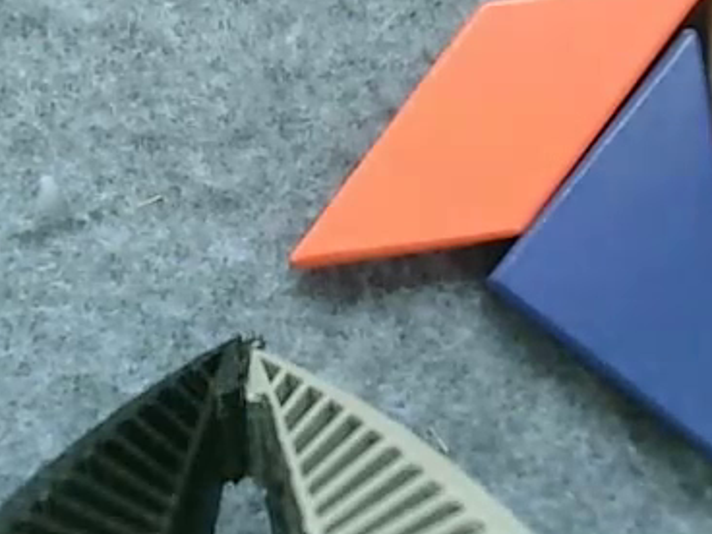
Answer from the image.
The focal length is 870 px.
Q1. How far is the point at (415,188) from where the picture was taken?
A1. Maybe 12.7cm.

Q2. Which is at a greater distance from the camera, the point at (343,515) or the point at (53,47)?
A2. It would be the point at (53,47).

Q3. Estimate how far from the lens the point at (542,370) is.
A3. The camera is 13.4cm from the point at (542,370).

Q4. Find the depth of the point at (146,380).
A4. About 13.7cm from the camera.

